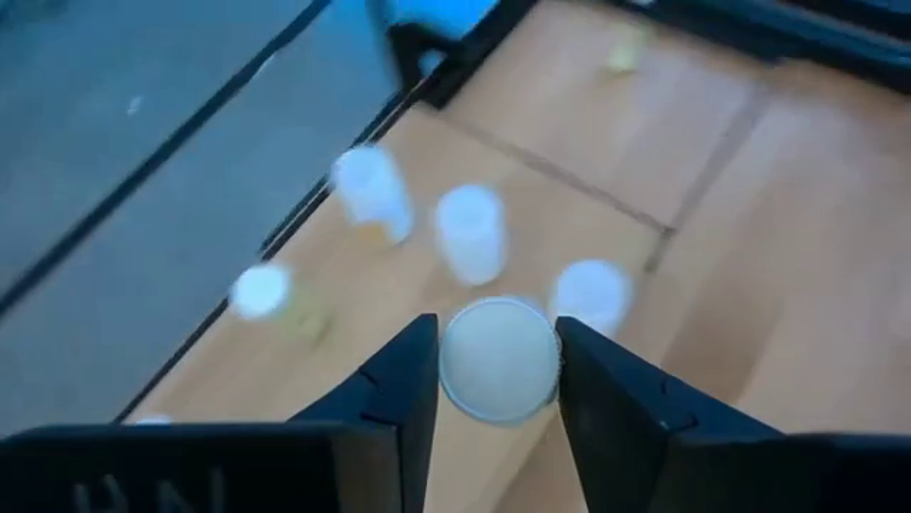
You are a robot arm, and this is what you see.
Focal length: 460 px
Is the white cap at x=261, y=291 small enough across to fit a 3in opening?
(a) No
(b) Yes
b
